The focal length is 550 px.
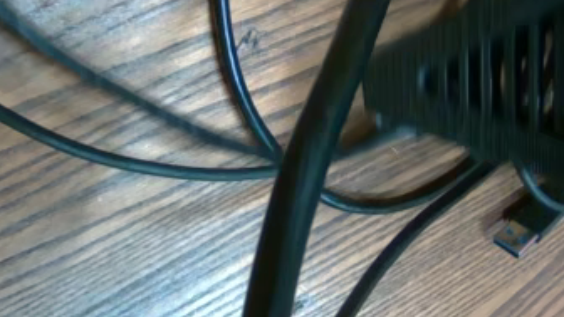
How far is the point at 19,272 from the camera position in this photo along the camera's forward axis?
0.157 m

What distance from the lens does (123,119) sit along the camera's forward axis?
163 millimetres

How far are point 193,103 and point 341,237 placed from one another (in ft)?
0.247

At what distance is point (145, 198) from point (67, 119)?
0.034 metres

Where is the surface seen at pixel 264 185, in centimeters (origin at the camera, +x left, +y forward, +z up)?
(0.6, 18.7, -0.9)

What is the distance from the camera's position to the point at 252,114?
0.177 meters

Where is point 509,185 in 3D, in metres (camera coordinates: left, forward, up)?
(-0.095, 0.235, -0.011)

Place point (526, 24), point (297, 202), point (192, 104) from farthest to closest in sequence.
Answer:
point (192, 104) → point (526, 24) → point (297, 202)

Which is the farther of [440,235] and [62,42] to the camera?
[440,235]

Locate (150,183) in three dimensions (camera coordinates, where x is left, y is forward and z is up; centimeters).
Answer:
(4.2, 17.0, -0.8)

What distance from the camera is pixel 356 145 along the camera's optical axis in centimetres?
19.9

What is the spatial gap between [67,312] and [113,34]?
87mm

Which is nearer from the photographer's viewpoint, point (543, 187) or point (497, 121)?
point (497, 121)

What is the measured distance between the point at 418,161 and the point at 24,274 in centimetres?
14.4

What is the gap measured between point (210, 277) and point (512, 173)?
0.134m

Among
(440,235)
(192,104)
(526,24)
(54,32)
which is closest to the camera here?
(526,24)

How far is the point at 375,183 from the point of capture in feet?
0.676

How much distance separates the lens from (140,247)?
0.172m

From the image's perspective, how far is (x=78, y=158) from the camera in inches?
6.27

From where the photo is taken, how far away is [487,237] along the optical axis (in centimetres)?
23.4

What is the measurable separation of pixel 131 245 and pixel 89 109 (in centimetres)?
4.5

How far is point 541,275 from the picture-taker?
25.2 cm

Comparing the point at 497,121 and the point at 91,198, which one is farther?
the point at 91,198
